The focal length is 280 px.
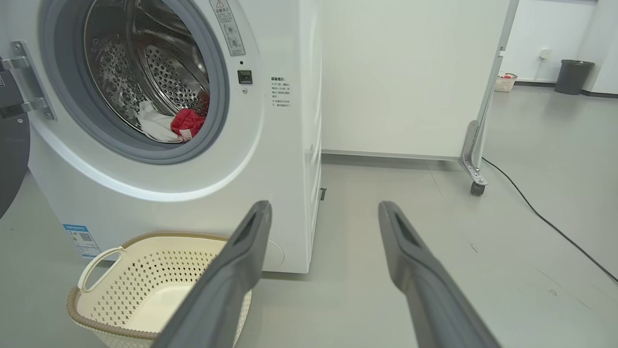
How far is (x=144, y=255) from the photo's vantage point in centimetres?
57.3

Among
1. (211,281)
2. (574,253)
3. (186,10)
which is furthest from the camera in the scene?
(574,253)

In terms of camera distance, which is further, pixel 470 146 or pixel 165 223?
pixel 470 146

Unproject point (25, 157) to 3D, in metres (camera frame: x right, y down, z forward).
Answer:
(-0.495, -0.029, 0.469)

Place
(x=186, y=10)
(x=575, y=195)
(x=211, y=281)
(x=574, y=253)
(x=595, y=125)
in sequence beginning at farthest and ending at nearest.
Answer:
(x=595, y=125) > (x=575, y=195) > (x=574, y=253) > (x=186, y=10) > (x=211, y=281)

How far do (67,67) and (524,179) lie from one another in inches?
56.96

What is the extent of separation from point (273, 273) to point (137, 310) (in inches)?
11.87

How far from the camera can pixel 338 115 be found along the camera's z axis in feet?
3.476

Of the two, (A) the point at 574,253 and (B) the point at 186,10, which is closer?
(B) the point at 186,10

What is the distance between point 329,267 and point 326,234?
136 mm

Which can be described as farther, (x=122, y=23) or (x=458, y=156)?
(x=458, y=156)

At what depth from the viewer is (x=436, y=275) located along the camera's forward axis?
0.080 m

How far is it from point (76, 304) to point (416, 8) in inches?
43.54

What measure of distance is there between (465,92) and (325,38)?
0.510m

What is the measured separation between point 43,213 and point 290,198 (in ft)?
3.030

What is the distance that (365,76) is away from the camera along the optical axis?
0.983 meters

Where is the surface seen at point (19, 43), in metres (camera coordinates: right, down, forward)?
(-0.483, -0.219, 0.460)

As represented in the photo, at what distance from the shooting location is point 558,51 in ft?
9.759

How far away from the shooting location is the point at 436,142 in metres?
1.055

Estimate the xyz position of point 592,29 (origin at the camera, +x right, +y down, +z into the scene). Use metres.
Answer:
(2.940, -1.504, 2.781)

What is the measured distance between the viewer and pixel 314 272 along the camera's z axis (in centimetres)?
66.7

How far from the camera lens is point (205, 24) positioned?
434mm

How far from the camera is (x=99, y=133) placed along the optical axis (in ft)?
1.725
